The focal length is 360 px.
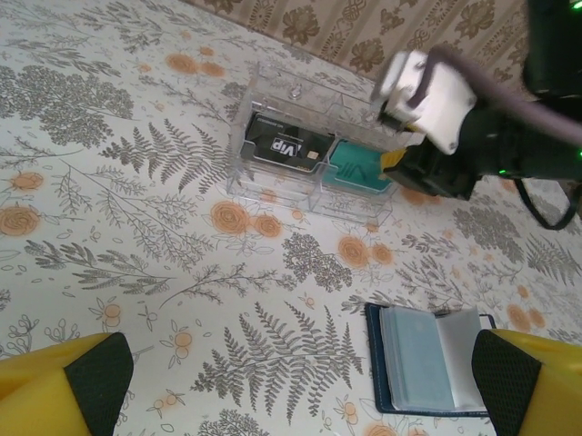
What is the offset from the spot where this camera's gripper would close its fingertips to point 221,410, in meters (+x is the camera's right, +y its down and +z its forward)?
(-0.056, 0.109, 0.170)

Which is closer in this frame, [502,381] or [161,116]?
[502,381]

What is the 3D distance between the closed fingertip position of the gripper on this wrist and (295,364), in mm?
232

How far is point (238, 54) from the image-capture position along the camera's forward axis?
0.53 meters

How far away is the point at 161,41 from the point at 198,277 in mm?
339

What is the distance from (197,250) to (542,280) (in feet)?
1.74

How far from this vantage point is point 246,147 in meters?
0.36

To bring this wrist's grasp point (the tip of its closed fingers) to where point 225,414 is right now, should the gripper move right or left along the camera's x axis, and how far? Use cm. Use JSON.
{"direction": "left", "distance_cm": 5.3}

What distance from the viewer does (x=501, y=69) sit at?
0.71 metres

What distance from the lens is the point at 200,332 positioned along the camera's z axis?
0.944 ft

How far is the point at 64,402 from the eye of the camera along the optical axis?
70 mm

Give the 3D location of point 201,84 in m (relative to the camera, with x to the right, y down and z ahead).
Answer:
(-0.119, -0.172, 0.454)

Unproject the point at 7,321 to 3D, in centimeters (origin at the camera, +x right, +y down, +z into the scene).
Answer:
(-19.4, 7.0, 23.8)

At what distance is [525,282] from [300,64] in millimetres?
492

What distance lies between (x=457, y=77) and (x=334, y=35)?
0.43m

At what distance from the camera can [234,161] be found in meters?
0.39

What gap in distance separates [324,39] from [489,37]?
311mm

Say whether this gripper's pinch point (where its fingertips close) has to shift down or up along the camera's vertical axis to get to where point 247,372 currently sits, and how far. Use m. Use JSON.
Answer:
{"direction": "down", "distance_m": 0.091}

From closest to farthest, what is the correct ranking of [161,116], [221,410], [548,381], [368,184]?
[548,381]
[221,410]
[161,116]
[368,184]

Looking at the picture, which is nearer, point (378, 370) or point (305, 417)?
point (305, 417)

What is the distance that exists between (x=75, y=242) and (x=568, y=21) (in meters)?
0.36

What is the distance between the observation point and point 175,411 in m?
0.25

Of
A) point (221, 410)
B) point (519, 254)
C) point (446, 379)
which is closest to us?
point (221, 410)

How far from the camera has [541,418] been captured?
0.07 m

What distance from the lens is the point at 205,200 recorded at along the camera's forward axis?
1.182ft

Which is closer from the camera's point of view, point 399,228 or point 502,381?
point 502,381

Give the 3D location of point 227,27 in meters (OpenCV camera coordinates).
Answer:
(-0.105, -0.302, 0.556)
